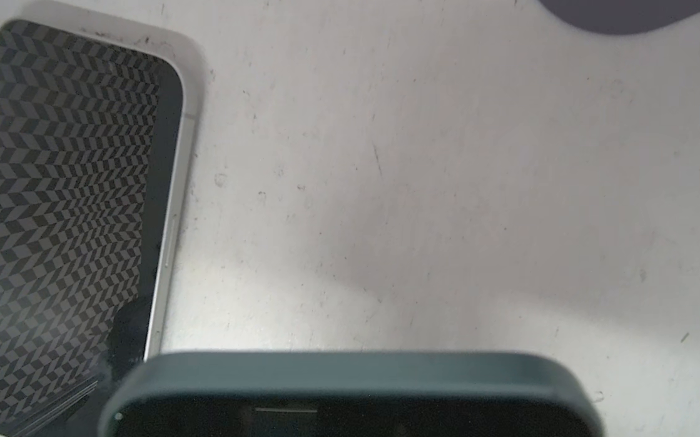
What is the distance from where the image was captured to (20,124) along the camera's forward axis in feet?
0.479

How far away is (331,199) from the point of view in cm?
14.2

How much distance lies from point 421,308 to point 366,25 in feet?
0.291

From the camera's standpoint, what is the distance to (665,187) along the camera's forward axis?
0.427ft

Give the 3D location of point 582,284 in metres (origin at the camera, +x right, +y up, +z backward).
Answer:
(0.075, -0.020, -0.135)

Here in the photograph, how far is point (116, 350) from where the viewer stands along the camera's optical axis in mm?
153

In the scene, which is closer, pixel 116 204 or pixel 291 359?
pixel 291 359

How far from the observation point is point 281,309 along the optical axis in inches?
5.81

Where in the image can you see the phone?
(347, 386)

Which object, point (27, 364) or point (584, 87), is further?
point (27, 364)

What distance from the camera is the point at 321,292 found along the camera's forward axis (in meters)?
0.145

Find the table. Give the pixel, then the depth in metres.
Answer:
(543, 203), 0.135 metres

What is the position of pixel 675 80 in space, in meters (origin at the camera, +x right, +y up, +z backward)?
(0.097, 0.038, -0.128)

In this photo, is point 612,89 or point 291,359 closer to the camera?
point 291,359

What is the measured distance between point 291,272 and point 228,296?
2.6 centimetres

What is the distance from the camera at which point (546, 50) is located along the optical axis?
13.1 centimetres

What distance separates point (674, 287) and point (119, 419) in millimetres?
154

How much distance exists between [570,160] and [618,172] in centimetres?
1.5

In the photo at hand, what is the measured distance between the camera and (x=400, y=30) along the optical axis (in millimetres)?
135
